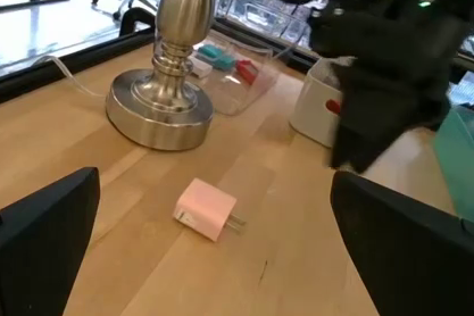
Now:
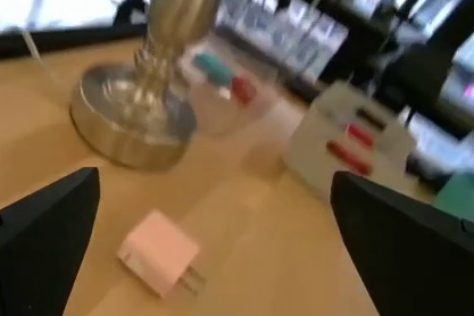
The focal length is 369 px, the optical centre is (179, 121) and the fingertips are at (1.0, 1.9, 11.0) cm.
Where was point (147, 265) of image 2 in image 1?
[198, 219]
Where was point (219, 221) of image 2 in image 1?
[248, 180]
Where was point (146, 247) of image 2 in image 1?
[194, 207]
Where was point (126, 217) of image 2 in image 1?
[173, 188]
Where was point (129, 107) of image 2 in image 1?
[155, 103]
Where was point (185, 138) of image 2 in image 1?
[206, 120]
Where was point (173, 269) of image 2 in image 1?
[218, 219]
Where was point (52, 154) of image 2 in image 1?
[103, 152]
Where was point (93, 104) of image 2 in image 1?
[127, 106]
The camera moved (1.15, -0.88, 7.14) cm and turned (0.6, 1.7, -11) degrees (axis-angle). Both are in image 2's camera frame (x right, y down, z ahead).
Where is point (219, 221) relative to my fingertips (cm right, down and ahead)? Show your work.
Match in image 1: (248, 180)
Lens distortion: small
With the camera's turn undone = (248, 180) rotated by (-0.6, -1.7, 11) degrees = (224, 195)
Disparity in y = 195 - 221 = -26 px
Pixels from centre = 195 - 121 = 74 px
Depth = (focal length · move down - pixels from centre · move ahead) / disparity = (369 · (-0.88) - 74 · 7.14) / (-26) = (-324.72 - 528.36) / (-26) = -853.08 / (-26) = 32.8 cm
Right of the camera = (x - centre x) · depth / focal length = (219 - 179) · 32.8 / 369 = 3.6 cm
Down from the camera = (y - centre y) · depth / focal length = (221 - 121) · 32.8 / 369 = 8.9 cm
Offset = (right, down, depth) - fingertips = (3.6, 8.9, 32.8) - (1.0, 1.9, 11.0) = (2.6, 7.0, 21.8) cm
Would closing now pinch that exact spot? no
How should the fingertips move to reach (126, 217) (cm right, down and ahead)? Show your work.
Match in image 1: (173, 188)
Lens distortion: small
With the camera's turn undone = (173, 188) rotated by (-0.6, -1.7, 11) degrees = (149, 189)
Disparity in y = 189 - 217 = -28 px
Pixels from centre = 189 - 121 = 68 px
Depth = (focal length · move down - pixels from centre · move ahead) / disparity = (369 · (-0.88) - 68 · 7.14) / (-28) = (-324.72 - 485.52) / (-28) = -810.24 / (-28) = 28.9 cm
Right of the camera = (x - centre x) · depth / focal length = (126 - 179) · 28.9 / 369 = -4.2 cm
Down from the camera = (y - centre y) · depth / focal length = (217 - 121) · 28.9 / 369 = 7.5 cm
Offset = (right, down, depth) - fingertips = (-4.2, 7.5, 28.9) - (1.0, 1.9, 11.0) = (-5.2, 5.6, 17.9) cm
Would closing now pinch that exact spot? no
